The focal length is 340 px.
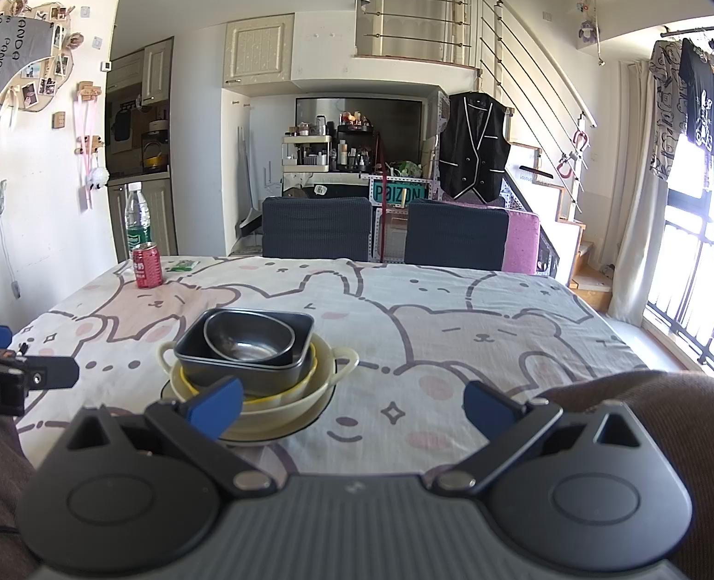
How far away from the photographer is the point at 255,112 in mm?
2490

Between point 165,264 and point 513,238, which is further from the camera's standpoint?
point 513,238

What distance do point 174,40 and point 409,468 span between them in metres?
2.897

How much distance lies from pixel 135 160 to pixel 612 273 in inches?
175.94

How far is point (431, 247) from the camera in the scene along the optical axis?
50.81 inches

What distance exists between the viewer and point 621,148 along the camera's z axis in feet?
7.395

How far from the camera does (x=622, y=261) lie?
2262 millimetres

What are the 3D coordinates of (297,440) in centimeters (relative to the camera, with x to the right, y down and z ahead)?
(-6.2, 15.9, 33.4)

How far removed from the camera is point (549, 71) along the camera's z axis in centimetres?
179.2

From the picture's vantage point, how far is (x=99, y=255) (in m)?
1.171

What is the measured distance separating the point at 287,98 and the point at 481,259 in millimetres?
2105

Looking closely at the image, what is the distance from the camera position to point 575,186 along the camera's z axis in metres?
2.090

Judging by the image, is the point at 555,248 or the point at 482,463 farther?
the point at 555,248

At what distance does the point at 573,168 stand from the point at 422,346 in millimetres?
2321

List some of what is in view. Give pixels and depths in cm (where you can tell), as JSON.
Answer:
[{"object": "dark square dish", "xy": [257, 375], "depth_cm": 30.1}, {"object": "red milk can", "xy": [147, 269], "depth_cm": 66.1}, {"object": "cream two-handled bowl", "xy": [345, 361]}, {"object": "round metal bowl", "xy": [248, 340], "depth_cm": 38.4}]

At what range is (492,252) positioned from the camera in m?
1.249

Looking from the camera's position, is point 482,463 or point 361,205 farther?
point 361,205

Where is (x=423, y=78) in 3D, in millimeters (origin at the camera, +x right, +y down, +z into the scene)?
(426, -1358, 1877)
